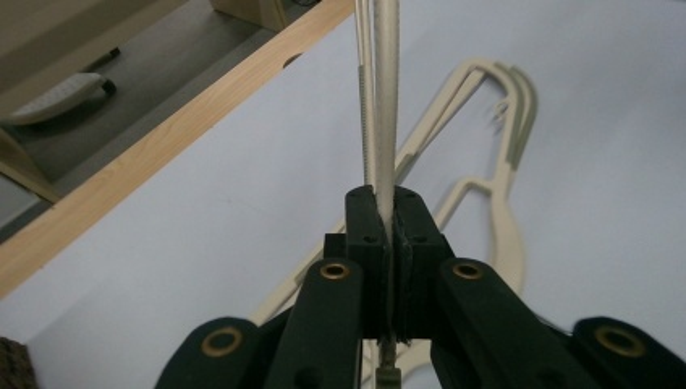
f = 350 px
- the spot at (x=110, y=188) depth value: 38 centimeters
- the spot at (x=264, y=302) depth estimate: 25 centimeters
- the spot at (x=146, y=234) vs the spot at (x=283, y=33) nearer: the spot at (x=146, y=234)
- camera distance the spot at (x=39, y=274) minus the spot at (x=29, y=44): -71 centimeters
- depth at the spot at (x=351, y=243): 8 centimeters
